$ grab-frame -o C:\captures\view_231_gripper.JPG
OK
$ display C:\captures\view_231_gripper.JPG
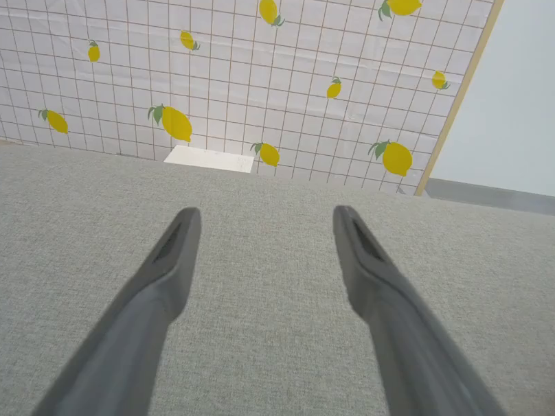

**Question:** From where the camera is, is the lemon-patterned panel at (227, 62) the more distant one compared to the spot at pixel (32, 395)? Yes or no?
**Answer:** yes

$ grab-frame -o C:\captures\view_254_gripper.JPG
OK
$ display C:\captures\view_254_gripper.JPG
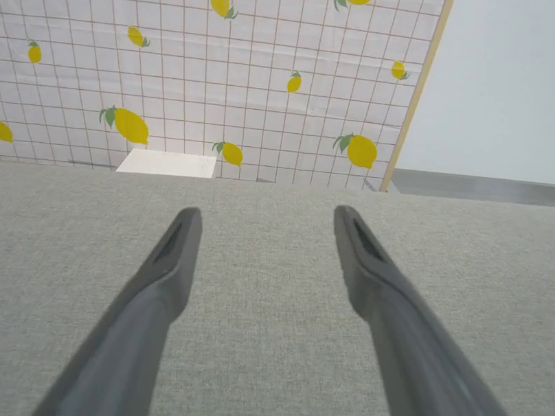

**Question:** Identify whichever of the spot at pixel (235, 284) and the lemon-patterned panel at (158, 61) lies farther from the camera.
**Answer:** the lemon-patterned panel at (158, 61)

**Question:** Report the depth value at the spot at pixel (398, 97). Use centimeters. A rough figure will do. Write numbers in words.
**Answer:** seventy-four centimetres

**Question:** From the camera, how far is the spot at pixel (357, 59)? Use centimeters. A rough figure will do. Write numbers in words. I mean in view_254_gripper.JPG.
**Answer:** sixty-nine centimetres

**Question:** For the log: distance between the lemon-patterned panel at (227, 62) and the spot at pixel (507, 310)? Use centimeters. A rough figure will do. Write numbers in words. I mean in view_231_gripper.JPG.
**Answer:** sixty-six centimetres

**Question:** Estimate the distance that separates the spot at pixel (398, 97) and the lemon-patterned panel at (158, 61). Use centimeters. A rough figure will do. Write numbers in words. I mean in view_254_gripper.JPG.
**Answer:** fifty-one centimetres

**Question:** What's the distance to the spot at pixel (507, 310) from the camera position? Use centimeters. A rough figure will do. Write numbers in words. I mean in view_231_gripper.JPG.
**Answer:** twenty-six centimetres

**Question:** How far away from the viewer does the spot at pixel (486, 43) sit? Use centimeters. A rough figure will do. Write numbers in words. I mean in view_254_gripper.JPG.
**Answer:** eighty-four centimetres

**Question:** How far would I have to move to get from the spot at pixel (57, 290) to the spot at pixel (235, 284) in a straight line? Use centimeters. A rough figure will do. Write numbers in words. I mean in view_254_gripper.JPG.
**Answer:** eleven centimetres

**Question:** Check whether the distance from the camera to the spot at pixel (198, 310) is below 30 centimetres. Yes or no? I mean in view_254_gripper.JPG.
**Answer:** yes

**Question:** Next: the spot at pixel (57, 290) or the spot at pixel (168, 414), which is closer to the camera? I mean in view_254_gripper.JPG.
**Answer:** the spot at pixel (168, 414)

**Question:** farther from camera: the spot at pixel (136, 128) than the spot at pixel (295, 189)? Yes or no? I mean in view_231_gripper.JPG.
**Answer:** yes

